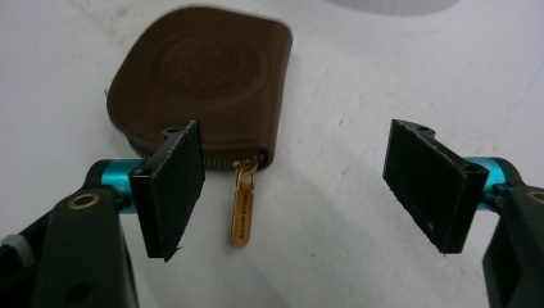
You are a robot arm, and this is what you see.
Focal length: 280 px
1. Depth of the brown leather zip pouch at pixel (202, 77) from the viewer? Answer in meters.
~0.136 meters
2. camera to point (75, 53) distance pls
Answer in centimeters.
~18.7 centimeters
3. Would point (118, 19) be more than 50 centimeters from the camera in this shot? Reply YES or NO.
NO
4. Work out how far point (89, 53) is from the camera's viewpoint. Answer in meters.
~0.188 meters
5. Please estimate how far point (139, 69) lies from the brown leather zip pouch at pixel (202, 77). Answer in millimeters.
~32 millimeters
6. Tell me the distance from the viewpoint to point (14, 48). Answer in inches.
~7.4 inches
